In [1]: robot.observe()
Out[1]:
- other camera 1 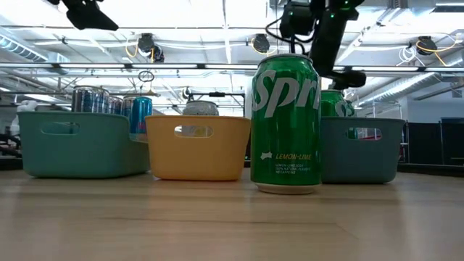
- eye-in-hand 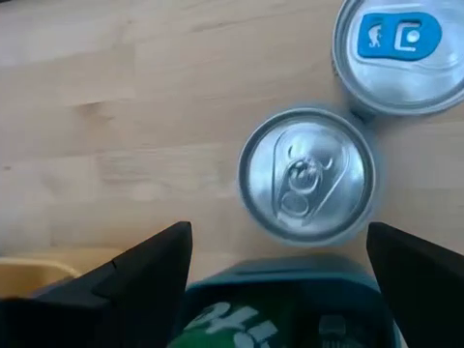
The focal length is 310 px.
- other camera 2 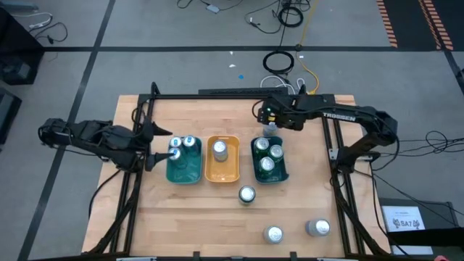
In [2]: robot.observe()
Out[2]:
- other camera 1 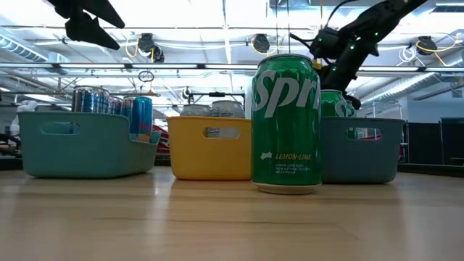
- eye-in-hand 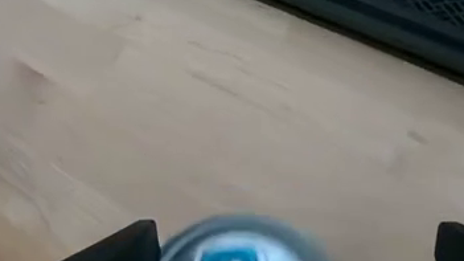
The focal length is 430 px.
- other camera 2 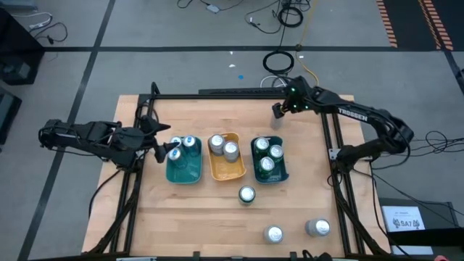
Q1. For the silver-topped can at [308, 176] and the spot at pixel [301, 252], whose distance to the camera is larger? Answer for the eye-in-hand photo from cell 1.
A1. the spot at pixel [301, 252]

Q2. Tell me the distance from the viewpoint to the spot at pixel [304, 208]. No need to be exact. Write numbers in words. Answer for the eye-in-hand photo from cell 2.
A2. twenty-three centimetres

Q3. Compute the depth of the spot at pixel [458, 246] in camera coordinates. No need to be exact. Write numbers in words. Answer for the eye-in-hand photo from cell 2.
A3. nine centimetres

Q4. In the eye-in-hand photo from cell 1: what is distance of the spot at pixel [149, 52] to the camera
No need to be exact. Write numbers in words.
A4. twenty-eight centimetres

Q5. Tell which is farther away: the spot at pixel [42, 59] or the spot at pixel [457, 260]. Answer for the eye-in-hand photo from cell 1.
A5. the spot at pixel [42, 59]

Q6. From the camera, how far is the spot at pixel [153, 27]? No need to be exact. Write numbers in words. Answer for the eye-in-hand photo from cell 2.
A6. thirty centimetres

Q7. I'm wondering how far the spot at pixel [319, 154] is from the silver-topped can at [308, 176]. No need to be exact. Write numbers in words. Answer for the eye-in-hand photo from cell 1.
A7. one centimetre

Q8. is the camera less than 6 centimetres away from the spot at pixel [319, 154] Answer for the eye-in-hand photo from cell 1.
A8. no

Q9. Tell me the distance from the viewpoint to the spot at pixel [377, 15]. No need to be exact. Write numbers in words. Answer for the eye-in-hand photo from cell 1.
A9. ten centimetres

